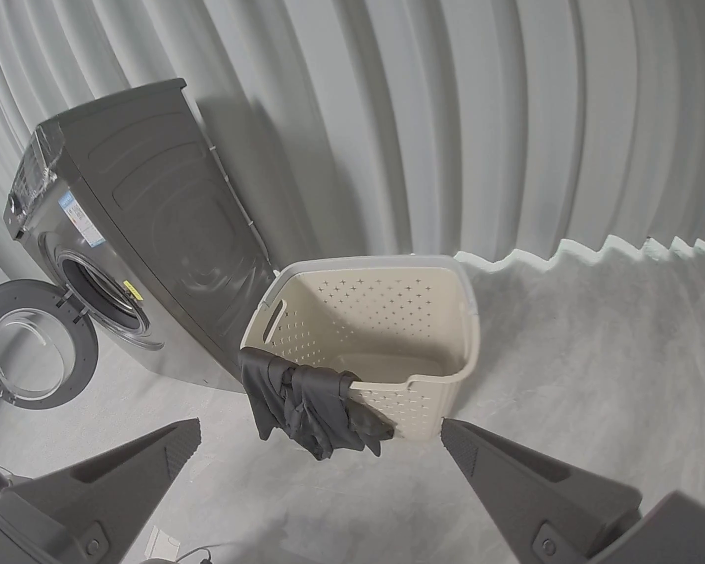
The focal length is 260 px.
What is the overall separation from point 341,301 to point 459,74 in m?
0.680

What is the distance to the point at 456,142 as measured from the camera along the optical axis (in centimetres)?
68.2

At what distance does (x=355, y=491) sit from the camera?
19.09 inches

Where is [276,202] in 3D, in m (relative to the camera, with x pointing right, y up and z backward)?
(-0.266, 0.290, -0.879)

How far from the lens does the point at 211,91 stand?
59.8 centimetres

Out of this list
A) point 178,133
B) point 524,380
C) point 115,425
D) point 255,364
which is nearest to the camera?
point 255,364

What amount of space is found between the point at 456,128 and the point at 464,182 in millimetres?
169

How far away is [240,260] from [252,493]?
641mm

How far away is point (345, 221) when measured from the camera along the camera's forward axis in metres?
0.934

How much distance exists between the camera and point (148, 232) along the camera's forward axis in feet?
1.336

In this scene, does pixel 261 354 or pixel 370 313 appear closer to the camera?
pixel 261 354

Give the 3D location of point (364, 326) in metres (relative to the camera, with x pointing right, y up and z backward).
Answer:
(0.032, -0.116, -0.673)

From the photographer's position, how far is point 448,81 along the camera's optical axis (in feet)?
1.867

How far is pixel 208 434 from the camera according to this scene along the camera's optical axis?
0.642 metres

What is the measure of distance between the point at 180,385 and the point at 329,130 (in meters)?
1.050

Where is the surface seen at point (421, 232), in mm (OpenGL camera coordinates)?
(244, 174, -895)

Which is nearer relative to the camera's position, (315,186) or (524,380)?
(524,380)

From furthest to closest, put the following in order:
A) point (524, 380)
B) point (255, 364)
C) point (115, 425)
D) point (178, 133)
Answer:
point (115, 425), point (524, 380), point (178, 133), point (255, 364)

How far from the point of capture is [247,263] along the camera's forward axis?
28.53 inches

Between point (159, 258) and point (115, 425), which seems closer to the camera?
point (159, 258)

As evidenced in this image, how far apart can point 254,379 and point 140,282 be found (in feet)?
0.959

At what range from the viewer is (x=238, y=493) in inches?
19.72

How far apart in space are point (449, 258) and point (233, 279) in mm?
542
